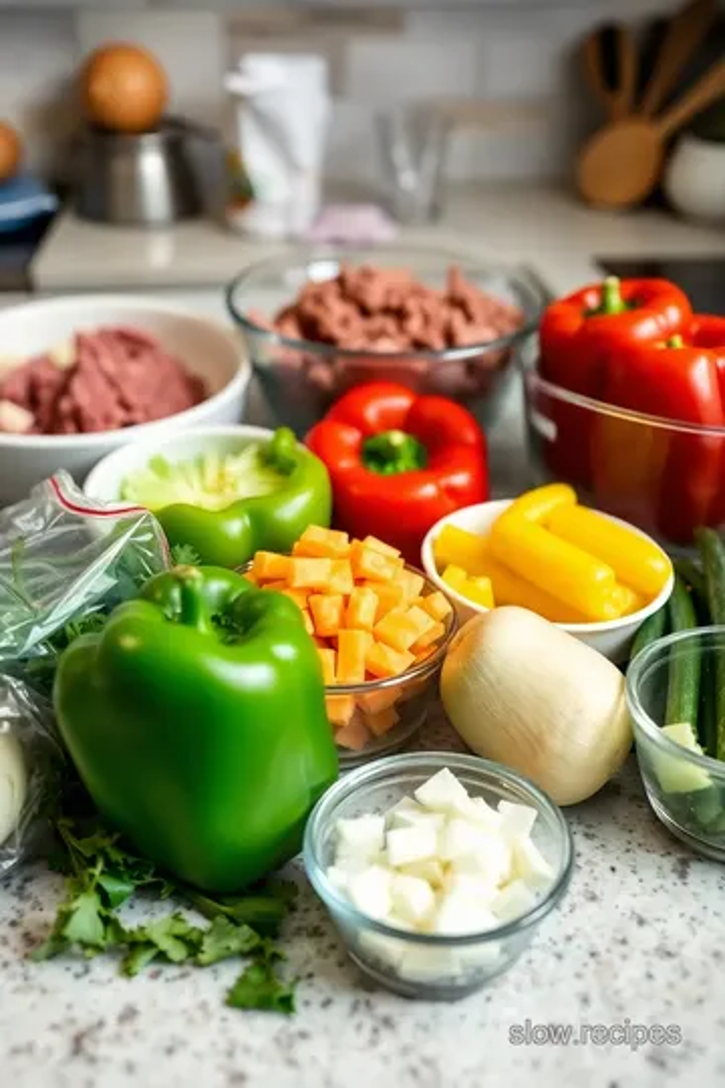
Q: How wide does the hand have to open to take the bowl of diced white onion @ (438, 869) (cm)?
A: approx. 9.3 centimetres
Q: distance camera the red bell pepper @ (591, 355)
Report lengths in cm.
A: approx. 88.4 centimetres
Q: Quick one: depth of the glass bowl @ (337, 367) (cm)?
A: approx. 93.2 centimetres
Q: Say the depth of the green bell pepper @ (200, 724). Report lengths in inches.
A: approx. 26.2 inches
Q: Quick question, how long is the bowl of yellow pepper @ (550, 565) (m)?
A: approx. 0.104 metres
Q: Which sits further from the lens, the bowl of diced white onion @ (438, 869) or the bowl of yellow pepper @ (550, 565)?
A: the bowl of yellow pepper
